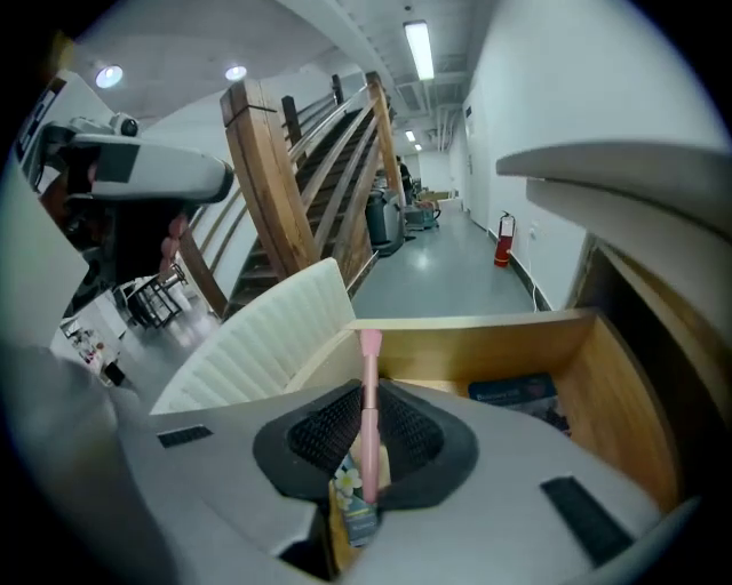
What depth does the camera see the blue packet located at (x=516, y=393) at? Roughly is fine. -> Around 16 cm.
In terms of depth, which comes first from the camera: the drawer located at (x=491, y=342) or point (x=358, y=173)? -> The drawer located at (x=491, y=342), it seems.
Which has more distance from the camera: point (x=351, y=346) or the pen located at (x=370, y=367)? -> Point (x=351, y=346), it's more distant.
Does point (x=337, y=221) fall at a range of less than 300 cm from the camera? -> yes
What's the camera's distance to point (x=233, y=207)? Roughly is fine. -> Approximately 151 cm.
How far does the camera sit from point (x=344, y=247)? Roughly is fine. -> Estimated at 130 cm.
